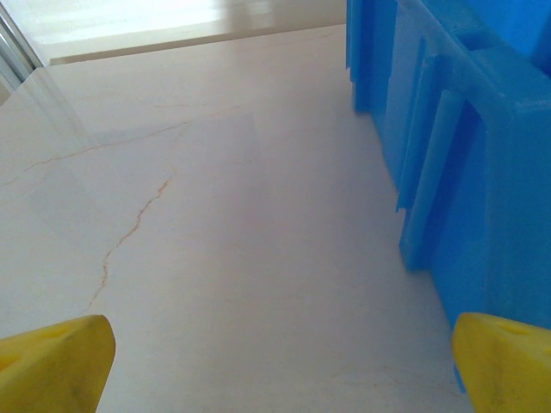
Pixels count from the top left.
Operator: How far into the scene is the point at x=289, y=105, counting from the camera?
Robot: about 28.2 centimeters
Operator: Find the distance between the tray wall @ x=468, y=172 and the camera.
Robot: about 10.8 centimeters
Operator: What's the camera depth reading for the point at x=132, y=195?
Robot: about 23.3 centimeters
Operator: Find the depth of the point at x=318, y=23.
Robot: about 40.7 centimeters
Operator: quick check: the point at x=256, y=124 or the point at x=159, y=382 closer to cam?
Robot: the point at x=159, y=382
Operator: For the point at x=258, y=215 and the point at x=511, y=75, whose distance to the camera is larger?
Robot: the point at x=258, y=215
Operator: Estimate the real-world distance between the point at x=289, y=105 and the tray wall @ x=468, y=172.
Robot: about 19.6 centimeters
